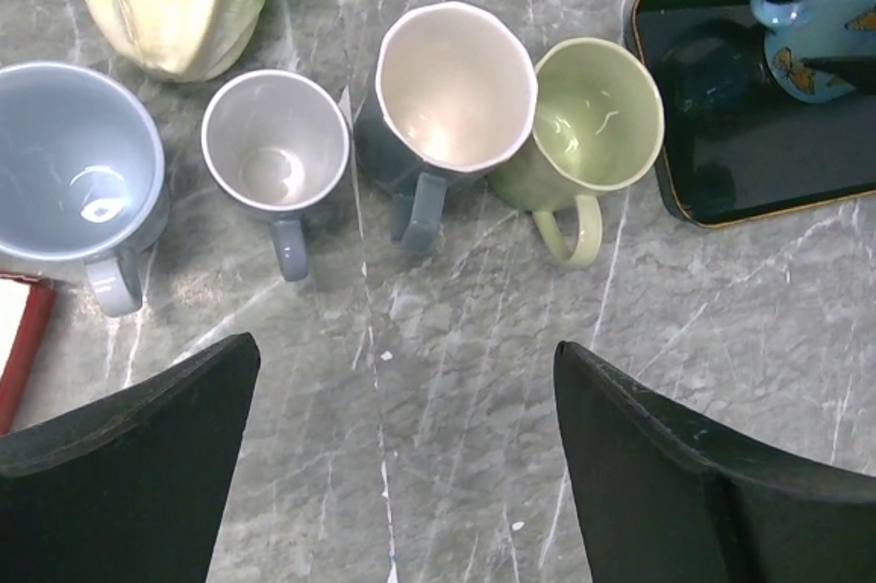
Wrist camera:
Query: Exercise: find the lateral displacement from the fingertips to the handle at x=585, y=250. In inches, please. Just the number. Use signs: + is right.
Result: +3.7
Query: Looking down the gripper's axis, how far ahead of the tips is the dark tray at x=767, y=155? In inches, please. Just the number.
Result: 11.8
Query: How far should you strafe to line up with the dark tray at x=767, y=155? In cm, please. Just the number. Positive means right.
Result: +27.4
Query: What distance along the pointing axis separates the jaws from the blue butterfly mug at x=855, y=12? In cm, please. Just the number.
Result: 32.3
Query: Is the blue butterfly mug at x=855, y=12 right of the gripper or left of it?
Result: right
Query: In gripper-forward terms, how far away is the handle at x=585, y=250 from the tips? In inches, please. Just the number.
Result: 5.7
